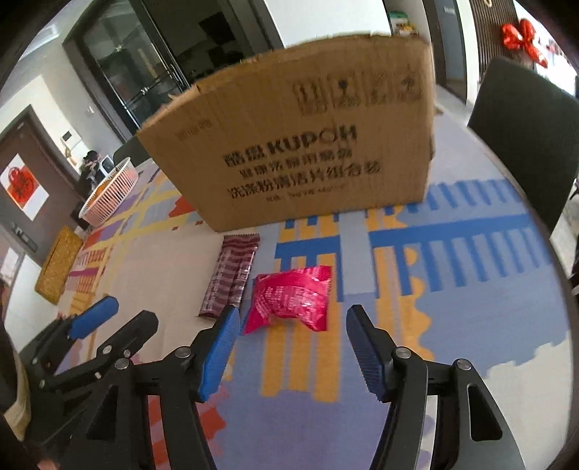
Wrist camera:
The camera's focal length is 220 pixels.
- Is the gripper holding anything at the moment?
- No, the gripper isn't holding anything.
- What depth does the camera see the point at [128, 191] at in m?
- Approx. 0.517 m
- From the camera's point of view, is the pink snack bag near [293, 297] more than 0.065 m away? Yes or no?
- Yes
- Could you tell me how far apart the dark red striped snack pack near [232, 277] and the pink snack bag near [293, 297] really are in m?
- Approx. 0.079 m
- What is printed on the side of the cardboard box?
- It has dark lettering that includes "KUKU RUKU".
- What's the distance from my viewpoint to the point at [317, 141] in m?
- Approx. 0.146 m
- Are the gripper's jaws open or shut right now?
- Open
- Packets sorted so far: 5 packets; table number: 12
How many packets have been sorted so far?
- So far, 5 packets have been sorted.
